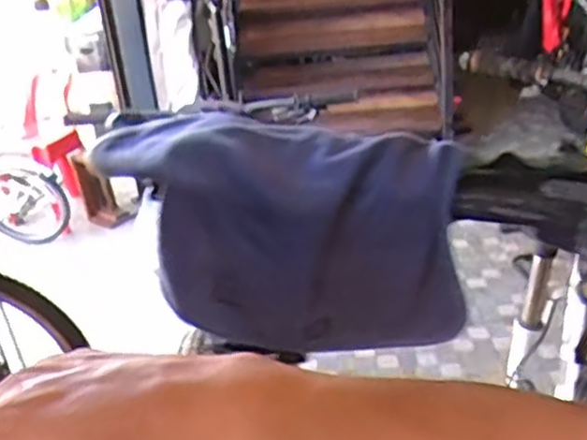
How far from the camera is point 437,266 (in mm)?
469

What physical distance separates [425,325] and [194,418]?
0.831ft

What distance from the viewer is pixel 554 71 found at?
3.516ft

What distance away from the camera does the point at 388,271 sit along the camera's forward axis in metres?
0.47

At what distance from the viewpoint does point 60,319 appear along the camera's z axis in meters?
1.89

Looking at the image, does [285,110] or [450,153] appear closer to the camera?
[450,153]

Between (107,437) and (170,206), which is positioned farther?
(170,206)

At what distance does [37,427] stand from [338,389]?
121 millimetres

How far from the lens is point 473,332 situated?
2488 millimetres

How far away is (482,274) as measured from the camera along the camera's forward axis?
274.5 cm

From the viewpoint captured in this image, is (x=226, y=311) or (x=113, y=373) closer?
(x=113, y=373)

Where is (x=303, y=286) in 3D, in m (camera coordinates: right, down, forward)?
(0.007, 0.045, 0.481)

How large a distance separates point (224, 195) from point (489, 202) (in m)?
0.17

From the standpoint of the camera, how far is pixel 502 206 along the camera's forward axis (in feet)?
1.48

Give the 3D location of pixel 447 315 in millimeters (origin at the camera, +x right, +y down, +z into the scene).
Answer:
(104, 65, 484)

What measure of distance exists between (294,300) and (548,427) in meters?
0.20

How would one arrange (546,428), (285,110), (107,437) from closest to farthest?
(107,437), (546,428), (285,110)

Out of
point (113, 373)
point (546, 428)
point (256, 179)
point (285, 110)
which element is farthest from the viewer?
point (285, 110)

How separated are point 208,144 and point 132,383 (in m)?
0.21

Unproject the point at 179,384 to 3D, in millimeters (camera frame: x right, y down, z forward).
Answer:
(-44, 64, 276)

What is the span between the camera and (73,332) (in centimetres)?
191.1

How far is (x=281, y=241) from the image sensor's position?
466mm

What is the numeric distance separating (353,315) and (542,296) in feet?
2.51
